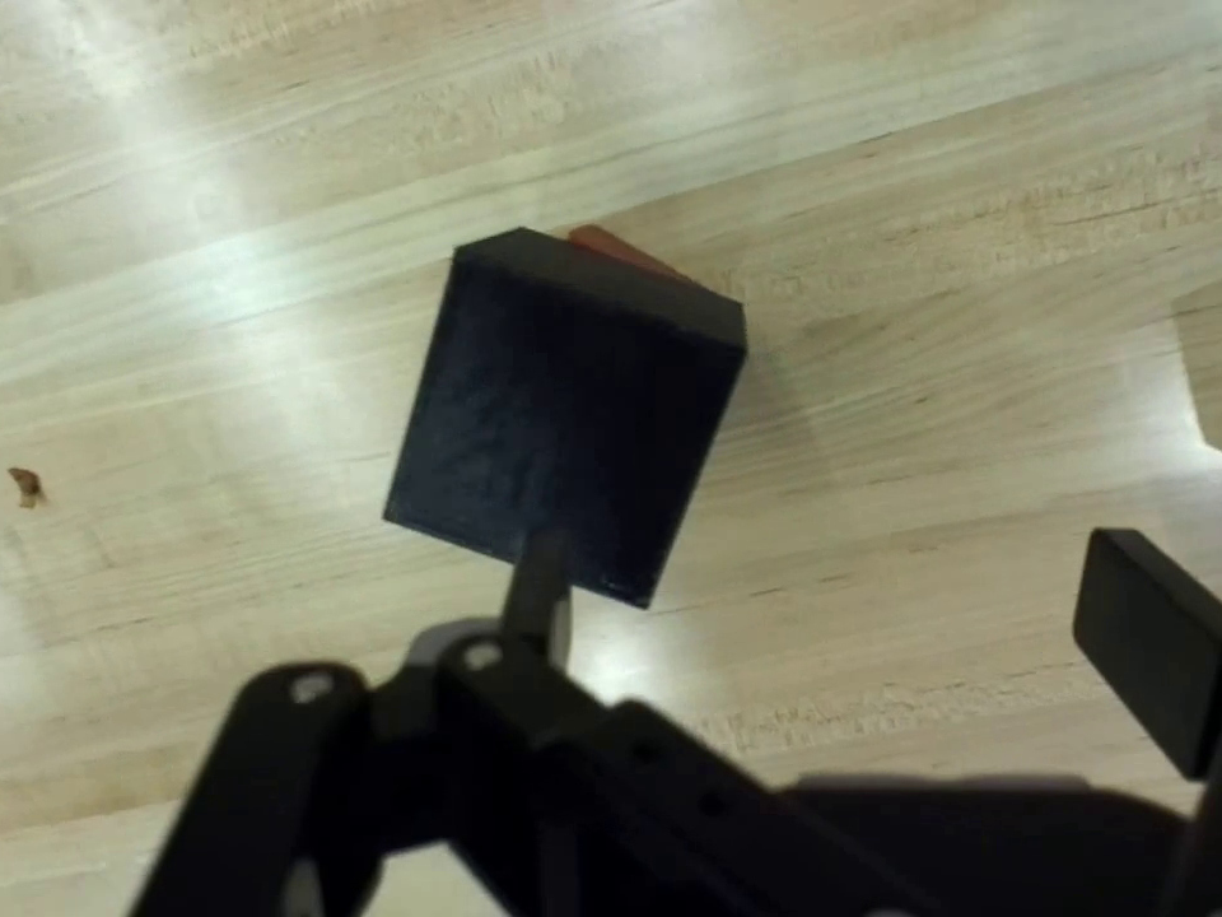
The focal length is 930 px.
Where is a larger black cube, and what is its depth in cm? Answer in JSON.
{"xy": [584, 361], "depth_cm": 20.0}
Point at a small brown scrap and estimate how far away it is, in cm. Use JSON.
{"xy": [24, 475], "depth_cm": 36.1}
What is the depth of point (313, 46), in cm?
30.2
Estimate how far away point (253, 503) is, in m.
0.355
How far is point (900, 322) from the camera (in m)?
0.309
